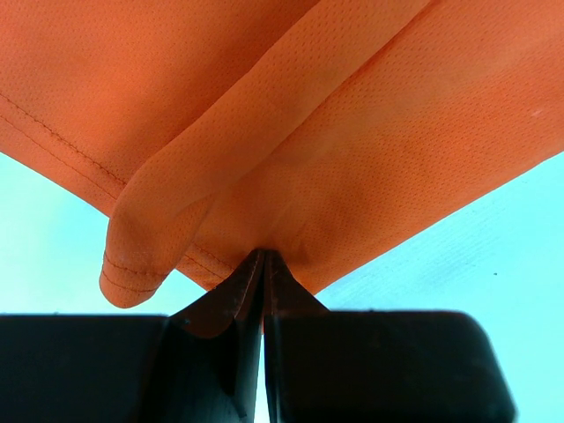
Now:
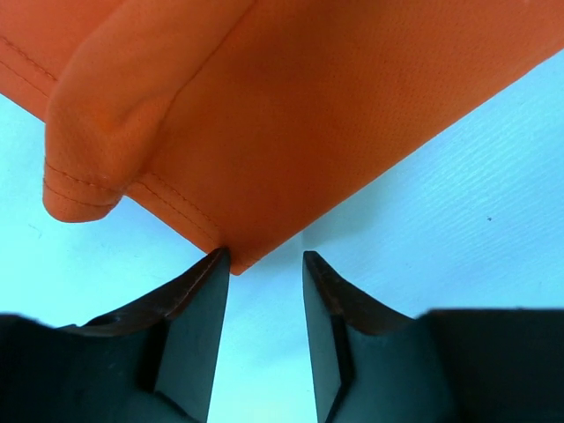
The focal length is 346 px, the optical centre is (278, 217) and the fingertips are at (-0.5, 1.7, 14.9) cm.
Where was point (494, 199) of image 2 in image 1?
[500, 258]
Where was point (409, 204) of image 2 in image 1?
[424, 263]
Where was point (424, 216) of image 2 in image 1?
[437, 273]
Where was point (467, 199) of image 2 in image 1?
[476, 258]
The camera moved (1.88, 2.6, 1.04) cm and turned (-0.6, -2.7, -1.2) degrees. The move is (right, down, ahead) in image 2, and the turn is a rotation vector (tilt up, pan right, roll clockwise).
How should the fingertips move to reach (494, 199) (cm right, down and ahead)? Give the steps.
In image 1: (500, 258)
Lens distortion: small
Corrected for the turn = (500, 258) rotated by (0.6, 2.7, 1.2) degrees = (523, 261)
Parallax in y = 261 - 199 = 62 px
Pixels from centre = 261 - 217 = 44 px
Depth = (focal length · move down - pixels from centre · move ahead) / parallax = (346 · 2.6 - 44 · 1.04) / 62 = (899.6 - 45.76) / 62 = 853.84 / 62 = 13.8 cm
Right of the camera ≈ 8.8 cm
Down from the camera ≈ -0.7 cm
Offset = (right, down, depth) - fingertips = (8.8, -0.7, 13.8) - (-0.5, 1.7, 14.9) = (9.3, -2.4, -1.1) cm
Between the fingers? no
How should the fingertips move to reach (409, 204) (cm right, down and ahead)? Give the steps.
In image 1: (424, 263)
Lens distortion: small
Corrected for the turn = (424, 263) rotated by (0.6, 2.7, 1.2) degrees = (442, 264)
Parallax in y = 264 - 204 = 60 px
Pixels from centre = 264 - 217 = 47 px
Depth = (focal length · move down - pixels from centre · move ahead) / parallax = (346 · 2.6 - 47 · 1.04) / 60 = (899.6 - 48.88) / 60 = 850.72 / 60 = 14.2 cm
Right of the camera = (x - centre x) · depth / focal length = (409 - 278) · 14.2 / 346 = 5.4 cm
Down from the camera = (y - centre y) · depth / focal length = (204 - 217) · 14.2 / 346 = -0.5 cm
Offset = (right, down, depth) - fingertips = (5.4, -0.5, 14.2) - (-0.5, 1.7, 14.9) = (5.9, -2.2, -0.7) cm
Between the fingers? no
